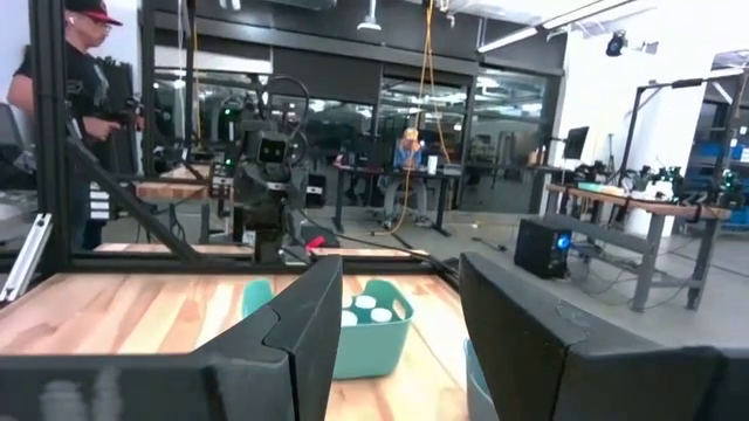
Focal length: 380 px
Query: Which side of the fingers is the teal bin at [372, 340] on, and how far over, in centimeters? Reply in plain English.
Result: Measured sideways from the fingers, the position of the teal bin at [372, 340] is 1.1 cm left.
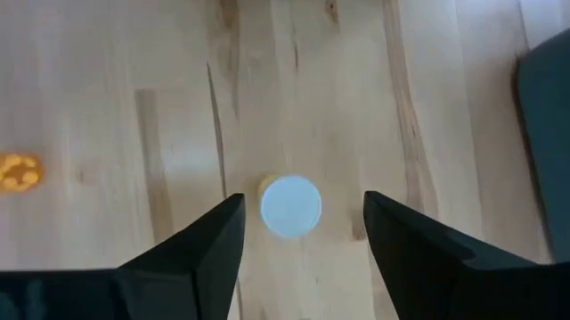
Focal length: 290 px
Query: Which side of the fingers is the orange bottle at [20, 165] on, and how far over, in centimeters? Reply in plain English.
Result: Measured sideways from the fingers, the position of the orange bottle at [20, 165] is 15.1 cm left.
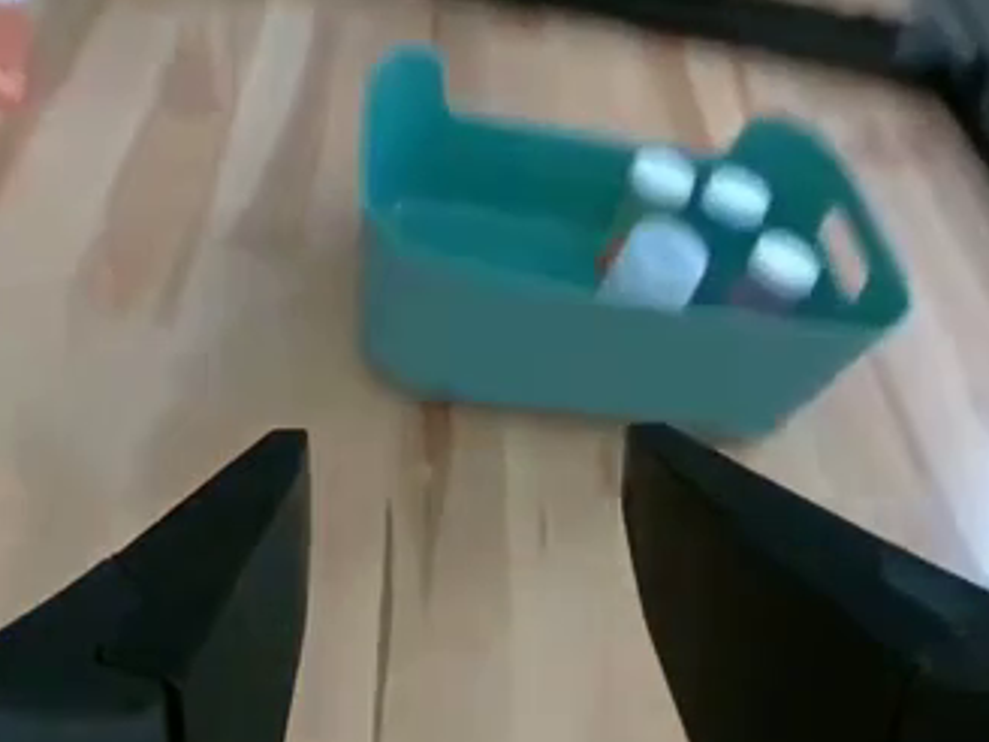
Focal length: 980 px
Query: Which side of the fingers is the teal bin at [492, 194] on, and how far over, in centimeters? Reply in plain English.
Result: Measured sideways from the fingers, the position of the teal bin at [492, 194] is 3.3 cm right.
